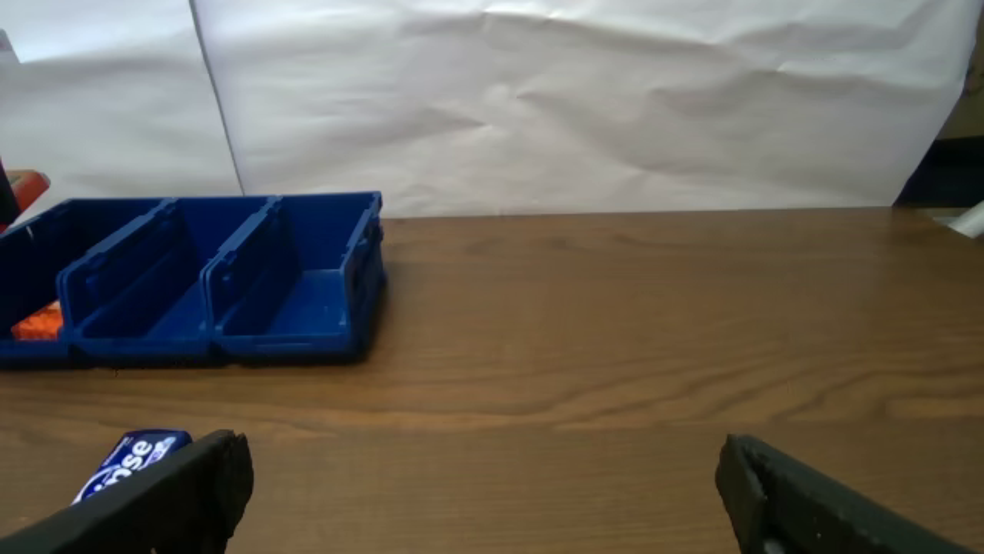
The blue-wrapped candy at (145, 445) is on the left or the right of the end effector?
Left
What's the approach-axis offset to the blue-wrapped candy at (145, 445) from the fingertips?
Approximately 130 mm
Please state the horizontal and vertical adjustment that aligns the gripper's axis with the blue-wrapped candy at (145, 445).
199 mm to the left / 144 mm down
